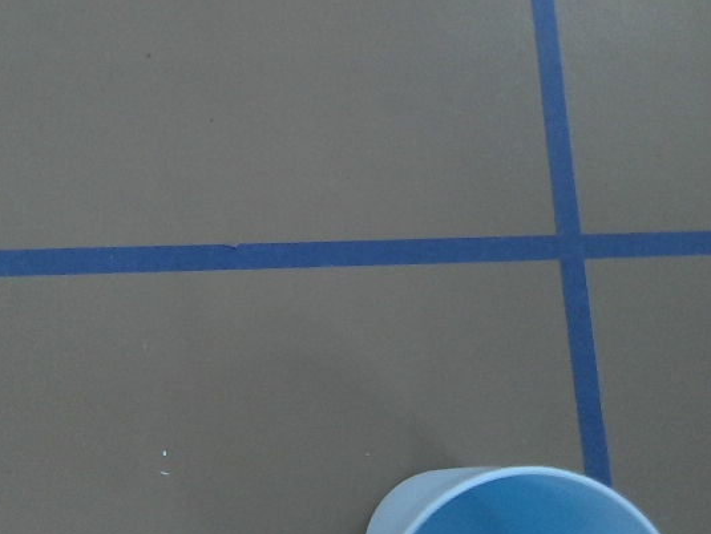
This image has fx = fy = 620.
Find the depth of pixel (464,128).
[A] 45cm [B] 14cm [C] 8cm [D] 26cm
D

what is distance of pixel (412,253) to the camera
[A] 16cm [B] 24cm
B

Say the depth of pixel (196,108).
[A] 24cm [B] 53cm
A

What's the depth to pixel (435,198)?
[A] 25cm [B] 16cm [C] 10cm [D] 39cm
A

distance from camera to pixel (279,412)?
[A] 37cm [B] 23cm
B

